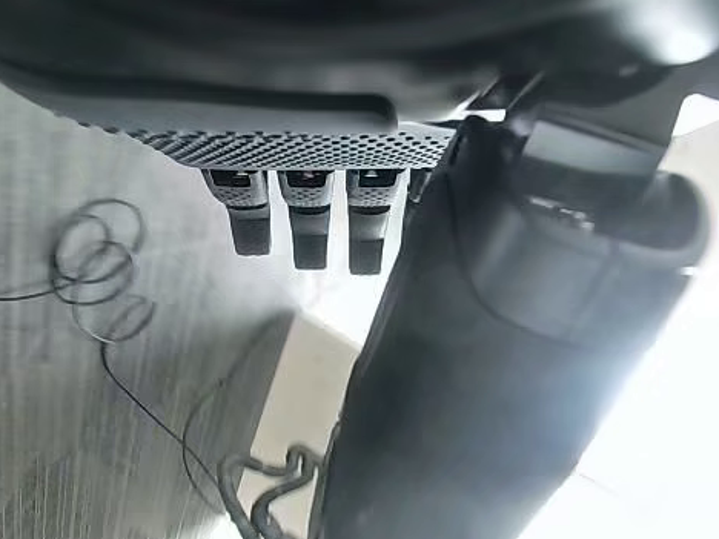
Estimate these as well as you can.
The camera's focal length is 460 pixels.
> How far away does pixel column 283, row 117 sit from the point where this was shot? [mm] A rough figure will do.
60 mm
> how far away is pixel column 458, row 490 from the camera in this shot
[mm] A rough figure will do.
67 mm
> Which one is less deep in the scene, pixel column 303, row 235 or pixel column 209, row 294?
Pixel column 303, row 235
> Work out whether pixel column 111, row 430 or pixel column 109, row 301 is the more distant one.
Pixel column 111, row 430
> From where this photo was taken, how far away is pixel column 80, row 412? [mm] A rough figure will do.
1039 mm
